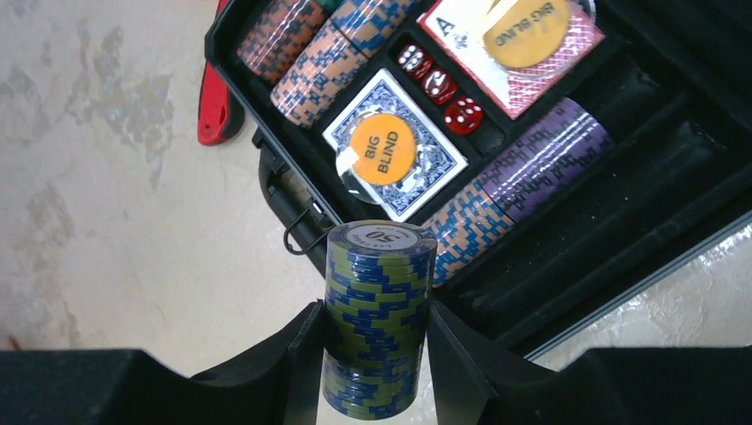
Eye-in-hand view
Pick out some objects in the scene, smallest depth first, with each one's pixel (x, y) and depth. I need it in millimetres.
- black poker case: [667, 80], 208 mm
- yellow big blind button: [522, 34], 220 mm
- red dice: [464, 115], 243 mm
- red dice: [437, 84], 253 mm
- blue playing card deck: [438, 161], 256 mm
- red dice: [416, 63], 256 mm
- yellow big blind button: [385, 145], 259 mm
- red utility knife: [221, 117], 330 mm

